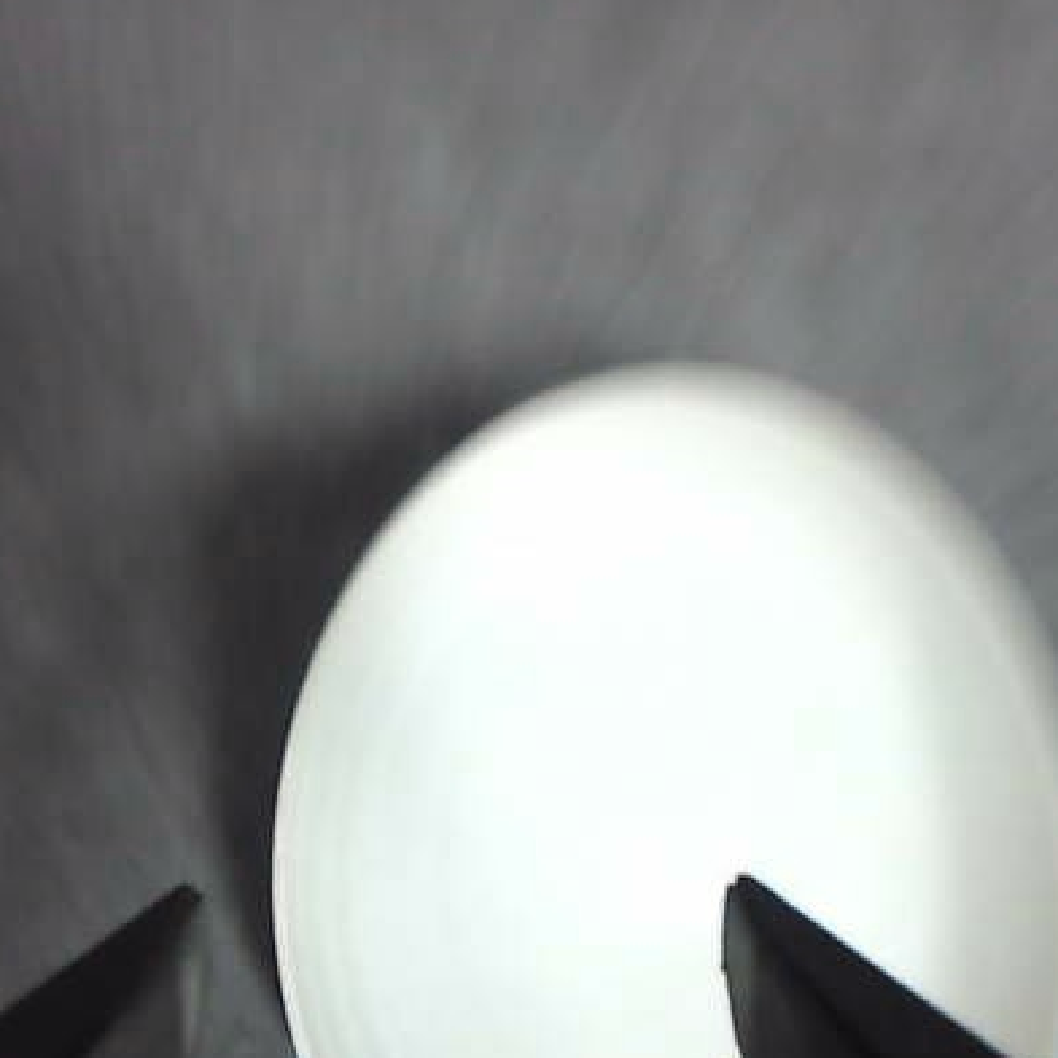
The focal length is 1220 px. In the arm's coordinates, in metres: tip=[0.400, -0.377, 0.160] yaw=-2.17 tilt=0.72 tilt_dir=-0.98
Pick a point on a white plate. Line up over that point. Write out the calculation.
White plate: pixel (679, 636)
Spot straight below the gripper: (296, 957)
Gap right in the image ≈ 0.090 m
Gap up in the image ≈ 0.072 m
Image right, in the arm's axes = (cos(yaw), sin(yaw)) = (cos(-2.17), sin(-2.17)) = (-0.564, -0.826)
Image up, in the arm's axes = (-sin(yaw), cos(yaw)) = (0.826, -0.564)
Move = gap right × image right + gap up × image up = 0.090 × (-0.564, -0.826) + 0.072 × (0.826, -0.564) = (0.009, -0.115) m
Goal = tip + move = (0.400, -0.377) + (0.009, -0.115) = (0.409, -0.492) m
Length of the move = √(0.009² + (-0.115)²) = 0.115 m
Already lined up (within 0.02 m)? 0.115 ≥ 0.02, so no
